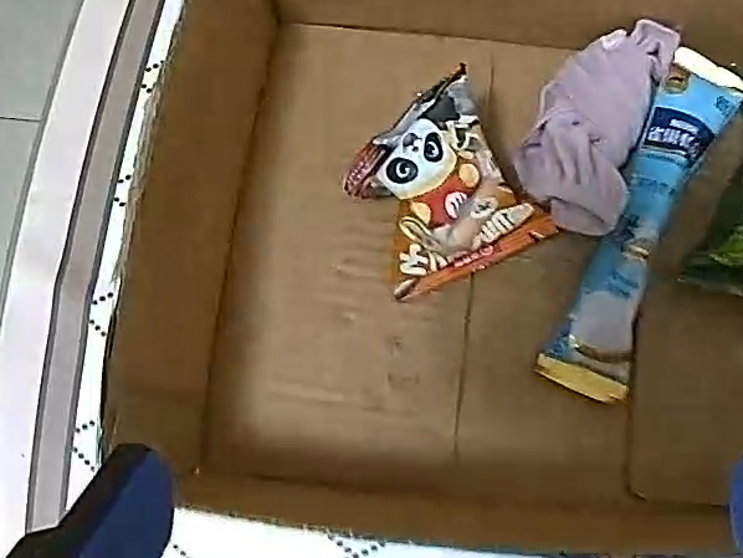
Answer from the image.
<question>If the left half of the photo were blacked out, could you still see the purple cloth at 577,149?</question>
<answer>yes</answer>
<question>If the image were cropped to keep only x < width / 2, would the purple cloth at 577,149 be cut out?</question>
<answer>yes</answer>
